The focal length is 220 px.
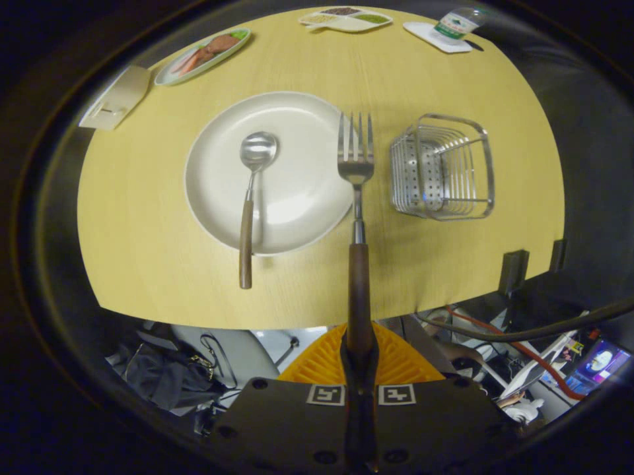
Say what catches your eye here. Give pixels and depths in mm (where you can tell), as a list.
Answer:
- beige stand [117, 97]
- spoon [251, 198]: 226 mm
- fork [355, 165]
- yellow table [153, 264]
- white plate [306, 125]: 230 mm
- divided tray [346, 18]

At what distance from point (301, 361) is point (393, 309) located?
21.6 cm

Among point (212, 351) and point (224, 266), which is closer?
point (224, 266)

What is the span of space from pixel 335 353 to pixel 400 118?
0.979ft

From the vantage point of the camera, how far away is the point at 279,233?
252mm

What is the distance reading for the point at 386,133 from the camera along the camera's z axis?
0.234 m

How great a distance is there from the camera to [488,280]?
10.11 inches

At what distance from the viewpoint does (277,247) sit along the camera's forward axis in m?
0.242

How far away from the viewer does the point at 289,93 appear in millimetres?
200

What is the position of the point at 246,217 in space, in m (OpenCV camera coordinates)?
(-0.076, -0.025, 0.223)

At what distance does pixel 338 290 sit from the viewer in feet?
0.876

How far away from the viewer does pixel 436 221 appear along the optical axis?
247 mm

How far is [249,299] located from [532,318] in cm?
174.9

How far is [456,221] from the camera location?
24.5 cm

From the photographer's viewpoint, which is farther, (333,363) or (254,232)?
(254,232)

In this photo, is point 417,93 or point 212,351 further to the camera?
point 212,351

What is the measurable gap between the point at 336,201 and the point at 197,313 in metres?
0.296

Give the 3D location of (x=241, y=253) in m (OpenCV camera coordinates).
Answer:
(-0.081, 0.018, 0.219)
